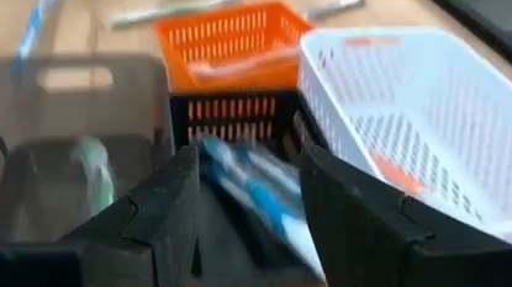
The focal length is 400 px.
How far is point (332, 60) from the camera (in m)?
0.36
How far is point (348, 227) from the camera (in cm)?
7.6
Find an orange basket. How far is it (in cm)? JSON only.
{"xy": [222, 36], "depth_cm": 43.1}
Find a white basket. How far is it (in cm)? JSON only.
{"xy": [411, 101], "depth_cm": 38.9}
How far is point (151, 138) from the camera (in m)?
0.34
